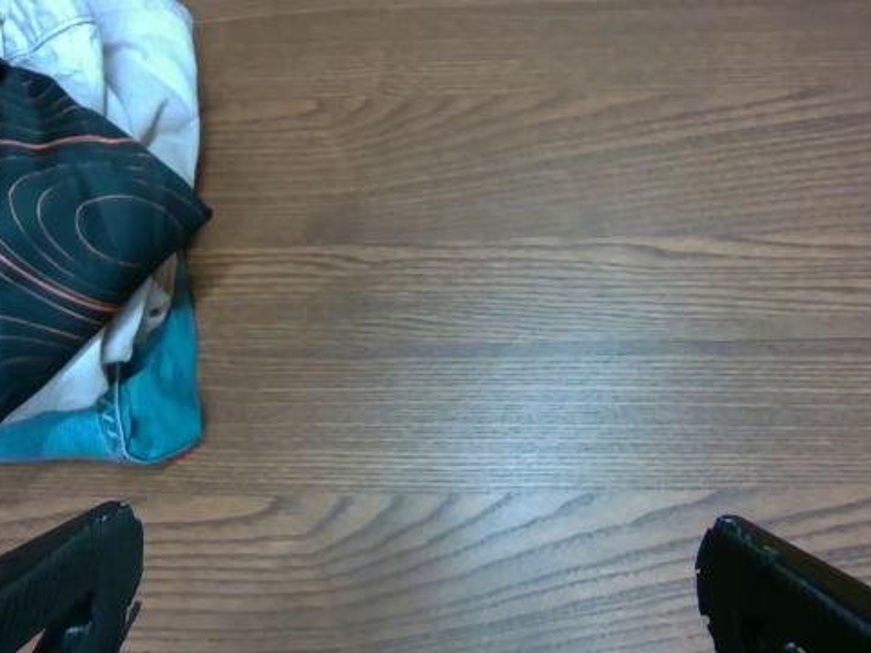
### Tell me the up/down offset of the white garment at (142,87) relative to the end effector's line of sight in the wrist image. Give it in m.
0.046 metres up

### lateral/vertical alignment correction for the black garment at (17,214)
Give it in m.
0.181 metres to the left and 0.003 metres up

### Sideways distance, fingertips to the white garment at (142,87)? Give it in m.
0.177 metres to the left

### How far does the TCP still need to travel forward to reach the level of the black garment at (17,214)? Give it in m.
0.184 metres

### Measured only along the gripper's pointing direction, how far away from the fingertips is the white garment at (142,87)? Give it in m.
0.324 metres

